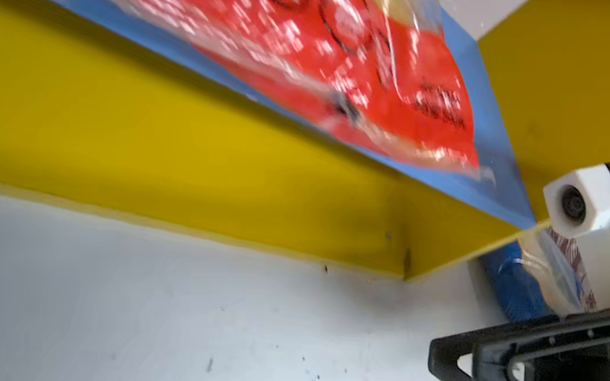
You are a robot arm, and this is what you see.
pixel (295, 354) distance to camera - 11.1 inches
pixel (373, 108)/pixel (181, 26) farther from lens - pixel (373, 108)
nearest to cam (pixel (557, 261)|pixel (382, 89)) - pixel (382, 89)
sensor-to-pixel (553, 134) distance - 11.4 inches
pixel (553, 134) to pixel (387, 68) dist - 8.7 inches
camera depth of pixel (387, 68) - 5.9 inches
